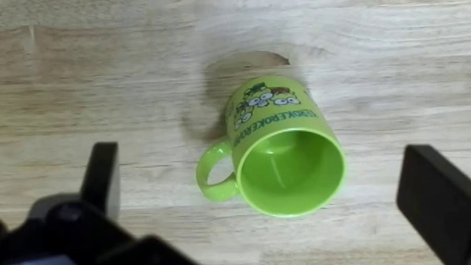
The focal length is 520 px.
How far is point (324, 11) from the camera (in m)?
0.446
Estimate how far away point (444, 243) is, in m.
0.136
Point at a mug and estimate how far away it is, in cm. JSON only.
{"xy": [299, 177], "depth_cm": 46.0}
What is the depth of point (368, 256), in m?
0.573
